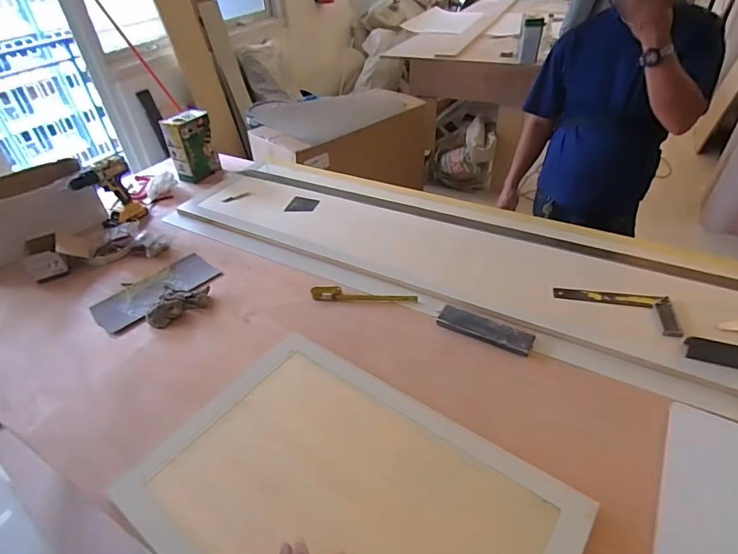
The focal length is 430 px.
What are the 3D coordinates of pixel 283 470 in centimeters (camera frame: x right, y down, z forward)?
(-15.1, 34.2, 74.6)

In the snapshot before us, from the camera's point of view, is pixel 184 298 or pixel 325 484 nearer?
pixel 325 484

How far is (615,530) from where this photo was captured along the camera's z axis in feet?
2.110

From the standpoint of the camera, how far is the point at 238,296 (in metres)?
1.143

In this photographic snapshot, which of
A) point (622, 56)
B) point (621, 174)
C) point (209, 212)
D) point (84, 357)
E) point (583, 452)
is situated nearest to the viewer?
point (583, 452)

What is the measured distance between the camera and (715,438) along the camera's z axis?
0.734 meters

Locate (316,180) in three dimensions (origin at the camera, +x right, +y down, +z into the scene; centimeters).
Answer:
(-21.2, -38.3, 176.0)

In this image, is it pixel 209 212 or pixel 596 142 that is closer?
pixel 596 142

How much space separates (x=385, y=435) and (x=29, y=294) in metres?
1.090

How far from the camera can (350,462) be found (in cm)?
76.1

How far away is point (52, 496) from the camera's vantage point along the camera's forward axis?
4.957ft

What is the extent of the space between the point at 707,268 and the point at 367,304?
0.921 meters

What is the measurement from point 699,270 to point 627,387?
0.580 metres

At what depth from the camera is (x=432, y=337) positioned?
973 mm

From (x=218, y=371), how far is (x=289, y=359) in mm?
183

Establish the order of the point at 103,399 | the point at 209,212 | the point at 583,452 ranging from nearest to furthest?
the point at 583,452, the point at 103,399, the point at 209,212

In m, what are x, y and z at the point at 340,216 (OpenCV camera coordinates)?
(-0.100, -0.203, 1.482)

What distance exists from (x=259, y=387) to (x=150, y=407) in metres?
0.259

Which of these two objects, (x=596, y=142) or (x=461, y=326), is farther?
(x=596, y=142)

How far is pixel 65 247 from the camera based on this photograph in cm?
131.0

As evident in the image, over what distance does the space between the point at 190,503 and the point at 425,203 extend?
3.934ft

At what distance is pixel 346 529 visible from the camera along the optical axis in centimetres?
69.7

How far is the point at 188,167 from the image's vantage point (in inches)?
64.95
